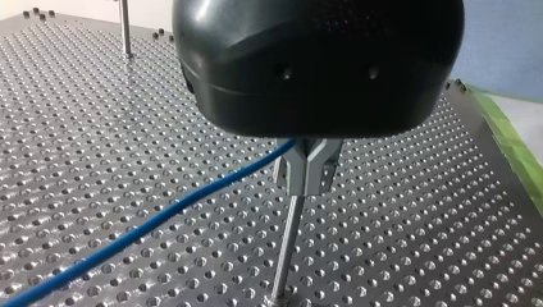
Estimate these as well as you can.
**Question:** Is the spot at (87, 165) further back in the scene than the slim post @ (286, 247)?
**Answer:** Yes

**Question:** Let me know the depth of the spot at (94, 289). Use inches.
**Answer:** Approx. 10.3 in

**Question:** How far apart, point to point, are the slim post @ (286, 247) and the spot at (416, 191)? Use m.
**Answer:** Approx. 0.219 m

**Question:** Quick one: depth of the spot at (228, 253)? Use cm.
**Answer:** Approx. 29.9 cm

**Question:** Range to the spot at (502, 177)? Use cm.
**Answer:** Approx. 45.5 cm

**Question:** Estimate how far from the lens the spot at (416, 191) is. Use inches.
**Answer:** Approx. 16.0 in

